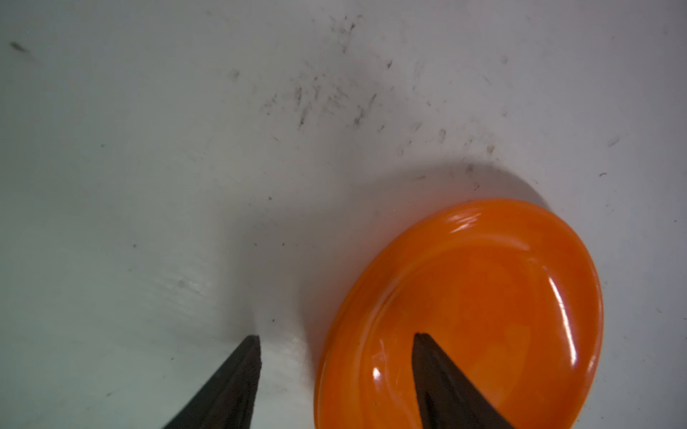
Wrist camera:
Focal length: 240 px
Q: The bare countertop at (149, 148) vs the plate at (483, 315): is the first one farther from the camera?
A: no
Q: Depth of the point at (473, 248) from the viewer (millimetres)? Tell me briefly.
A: The point at (473, 248) appears at a camera distance of 113 millimetres.
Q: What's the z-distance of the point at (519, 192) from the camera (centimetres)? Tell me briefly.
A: The point at (519, 192) has a depth from the camera of 12.3 centimetres.
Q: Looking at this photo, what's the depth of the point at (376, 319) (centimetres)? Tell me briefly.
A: Seen from the camera, the point at (376, 319) lies at a depth of 10.8 centimetres.
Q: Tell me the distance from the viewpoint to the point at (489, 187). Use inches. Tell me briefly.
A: The camera sees the point at (489, 187) at a depth of 4.6 inches.
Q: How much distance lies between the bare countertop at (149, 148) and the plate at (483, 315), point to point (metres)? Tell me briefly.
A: The bare countertop at (149, 148) and the plate at (483, 315) sit about 0.158 metres from each other.
